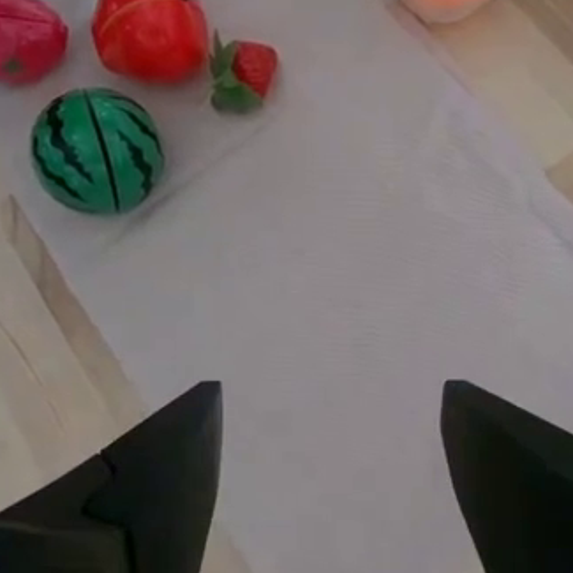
- I need the width of the striped watermelon.
- 59 mm.
- Quick check: width of the small strawberry?
- 32 mm.
- From where this photo was taken, how far away is the small strawberry?
- 288 mm.
